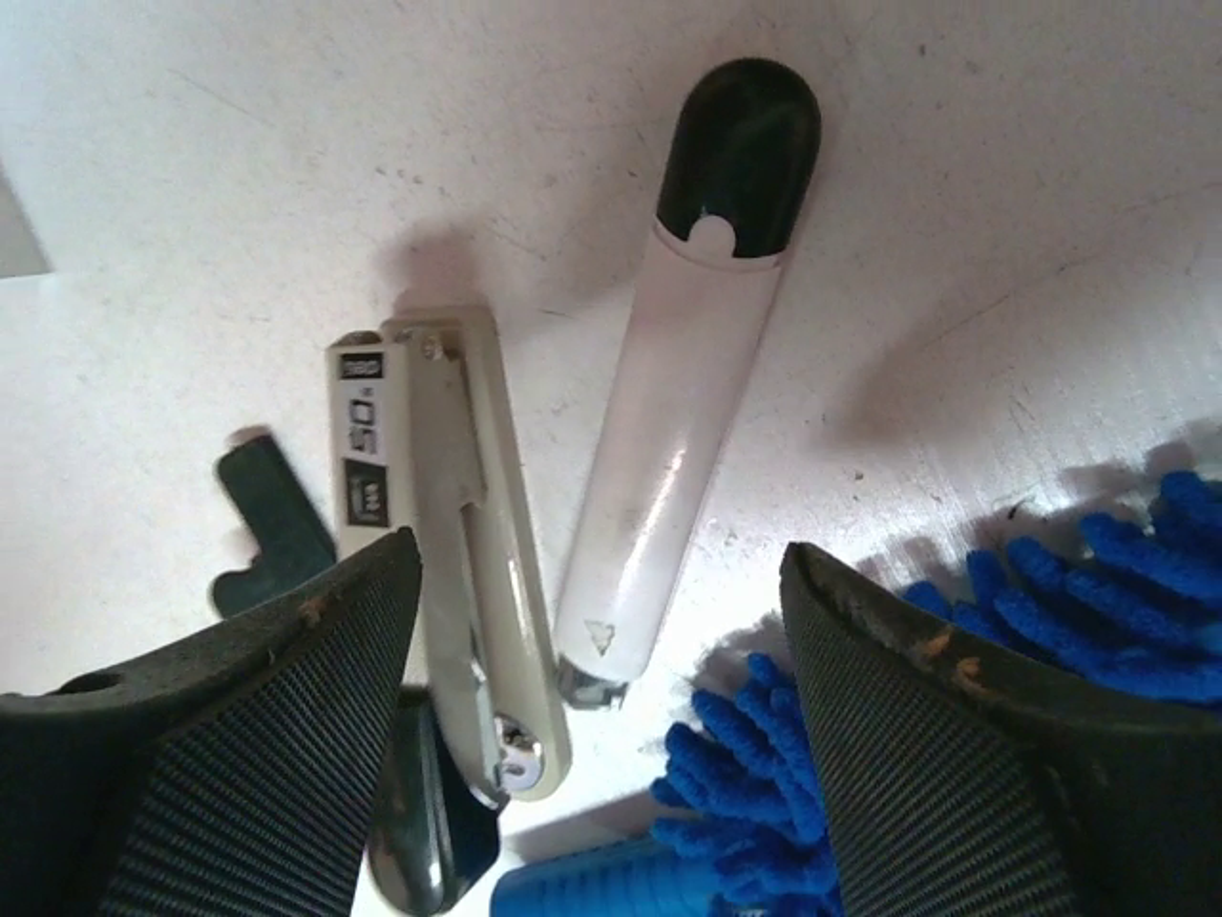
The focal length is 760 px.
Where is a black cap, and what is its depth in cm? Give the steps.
Position in the image: (741, 153)
Endpoints: (674, 133), (810, 177)
Span in pixels = √((810 − 674)² + (177 − 133)²) = 143 px
Actual span ≈ 2.7 cm
Depth = focal length × actual span ÷ span in pixels = 760 × 2.7 ÷ 143 = 14.3 cm
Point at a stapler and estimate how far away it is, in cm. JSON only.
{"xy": [449, 554], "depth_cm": 18.2}
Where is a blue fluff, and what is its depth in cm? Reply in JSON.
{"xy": [1070, 593], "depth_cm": 14.6}
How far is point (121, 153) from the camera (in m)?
0.222
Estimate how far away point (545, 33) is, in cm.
16.3
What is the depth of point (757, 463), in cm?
17.8
